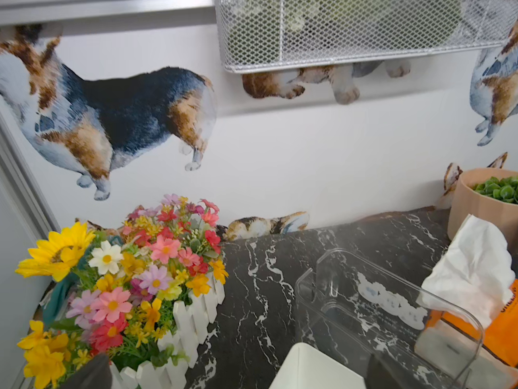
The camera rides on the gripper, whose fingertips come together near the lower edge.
[request] Along the direction of approach, how far does the tissue box seen at (x=499, y=367) lie ahead of the tips?
Options: 5.3 inches | 7.5 inches
[reply] 5.3 inches
[request] does the tool need to go right to center on the tissue box seen at (x=499, y=367)
Options: No | Yes
[reply] Yes
